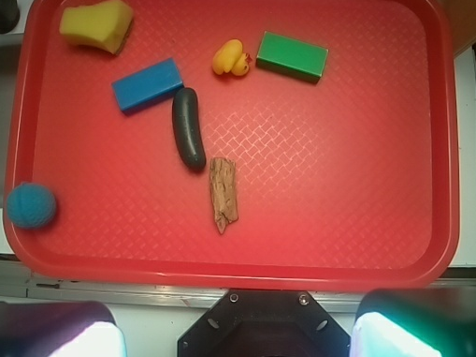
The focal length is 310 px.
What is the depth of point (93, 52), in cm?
30.5
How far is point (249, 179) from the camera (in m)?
0.295
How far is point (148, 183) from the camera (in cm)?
29.6
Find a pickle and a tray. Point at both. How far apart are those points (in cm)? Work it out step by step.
Pickle: at (188, 128), depth ≈ 27.9 cm
Tray: at (346, 265), depth ≈ 28.8 cm
Gap across the image ≈ 19.4 cm
Depth gap = 28.8 - 27.9 = 0.9 cm
Straight-line distance = √(gap across the image² + depth gap²) = √(19.4² + 0.9²) = 19.4 cm
